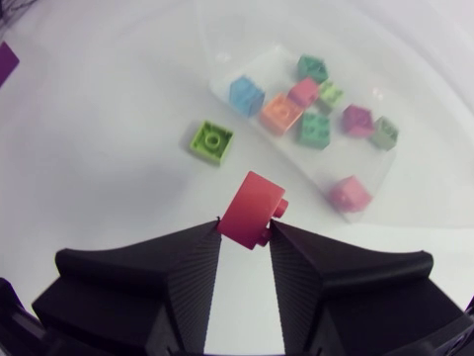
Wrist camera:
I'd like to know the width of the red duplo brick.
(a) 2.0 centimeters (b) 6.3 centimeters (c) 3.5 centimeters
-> a
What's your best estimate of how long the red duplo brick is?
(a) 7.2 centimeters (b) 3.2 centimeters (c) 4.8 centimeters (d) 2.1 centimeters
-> b
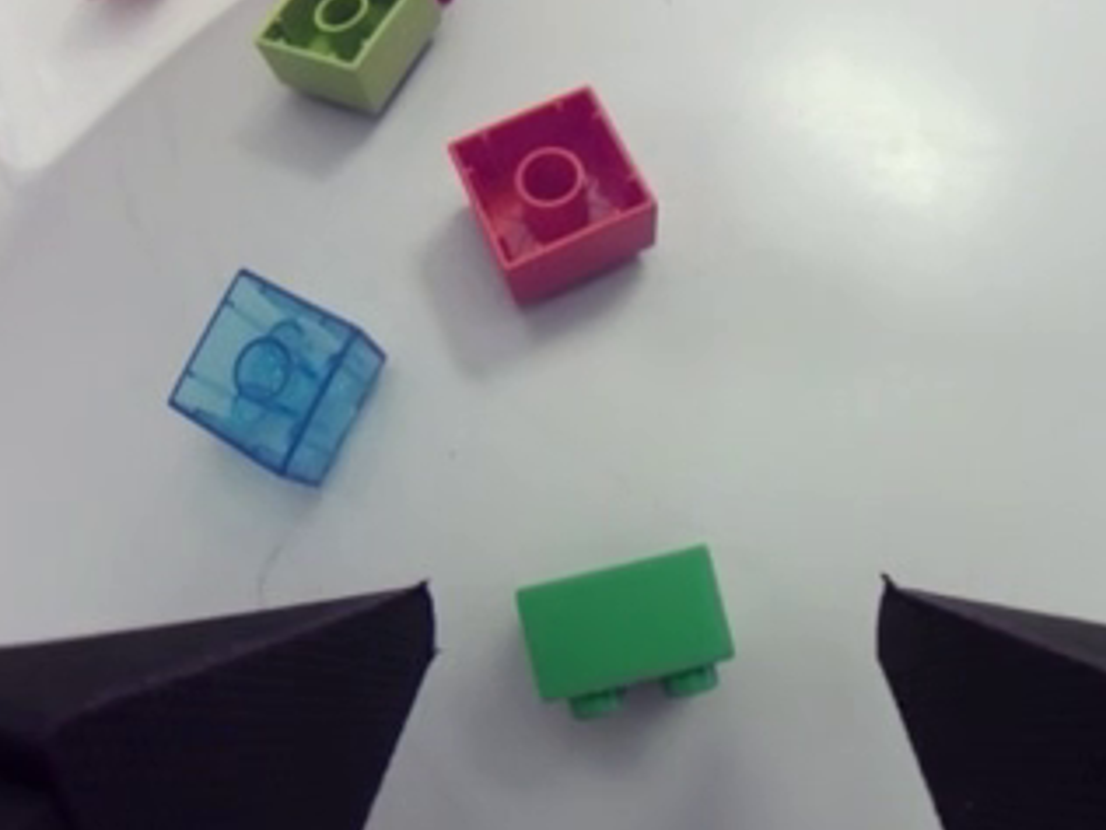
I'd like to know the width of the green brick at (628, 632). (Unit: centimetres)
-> 1.9 centimeters
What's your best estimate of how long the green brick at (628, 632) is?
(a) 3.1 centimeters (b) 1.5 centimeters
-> a
